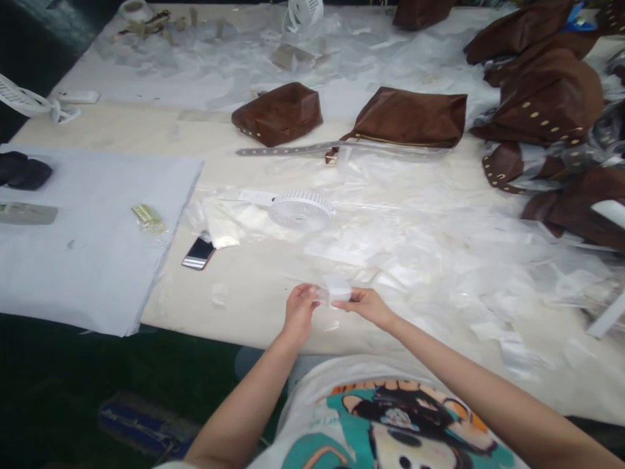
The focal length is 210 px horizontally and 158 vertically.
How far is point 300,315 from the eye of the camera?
401mm

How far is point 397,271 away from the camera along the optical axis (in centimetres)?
57.2

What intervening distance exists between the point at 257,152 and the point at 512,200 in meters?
0.865

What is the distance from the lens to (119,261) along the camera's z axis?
63.3 cm

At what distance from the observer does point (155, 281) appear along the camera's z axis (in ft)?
2.062

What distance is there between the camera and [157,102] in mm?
857

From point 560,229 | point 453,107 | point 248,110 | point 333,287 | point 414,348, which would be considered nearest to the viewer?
point 414,348

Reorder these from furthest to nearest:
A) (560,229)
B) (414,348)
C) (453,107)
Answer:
(453,107), (560,229), (414,348)

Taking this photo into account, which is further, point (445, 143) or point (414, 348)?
point (445, 143)

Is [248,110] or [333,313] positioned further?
[248,110]

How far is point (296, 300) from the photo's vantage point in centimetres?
44.2

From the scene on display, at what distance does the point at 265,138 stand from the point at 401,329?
81.9 cm

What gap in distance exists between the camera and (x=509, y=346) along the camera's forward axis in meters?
0.514

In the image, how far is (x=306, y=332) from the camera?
0.401 metres

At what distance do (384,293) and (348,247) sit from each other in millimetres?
192

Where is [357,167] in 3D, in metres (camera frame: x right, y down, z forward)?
(0.153, -0.300, 0.698)

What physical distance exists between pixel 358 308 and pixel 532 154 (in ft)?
2.490

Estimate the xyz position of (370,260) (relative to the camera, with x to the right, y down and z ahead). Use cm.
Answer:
(16.9, 10.1, 60.0)

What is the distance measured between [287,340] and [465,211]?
2.186 ft

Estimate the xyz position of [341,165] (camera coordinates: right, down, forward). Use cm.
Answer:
(9.4, -30.1, 67.8)

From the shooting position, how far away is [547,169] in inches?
24.13

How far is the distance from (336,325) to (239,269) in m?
0.354

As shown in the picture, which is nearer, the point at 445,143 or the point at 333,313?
the point at 333,313
